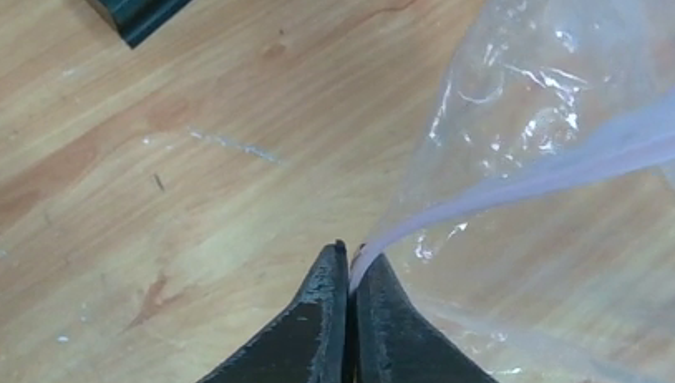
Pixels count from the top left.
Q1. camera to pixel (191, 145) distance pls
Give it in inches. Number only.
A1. 11.5

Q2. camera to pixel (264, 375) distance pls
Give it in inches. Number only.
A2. 3.3

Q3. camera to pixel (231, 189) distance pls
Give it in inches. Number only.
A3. 11.5

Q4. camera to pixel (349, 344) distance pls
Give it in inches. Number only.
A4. 4.1

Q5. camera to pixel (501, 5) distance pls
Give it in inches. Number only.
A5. 12.4

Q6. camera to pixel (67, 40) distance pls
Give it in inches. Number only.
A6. 11.3

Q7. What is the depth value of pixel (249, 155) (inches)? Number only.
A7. 11.6

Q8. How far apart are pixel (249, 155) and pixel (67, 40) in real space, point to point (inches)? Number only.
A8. 3.4

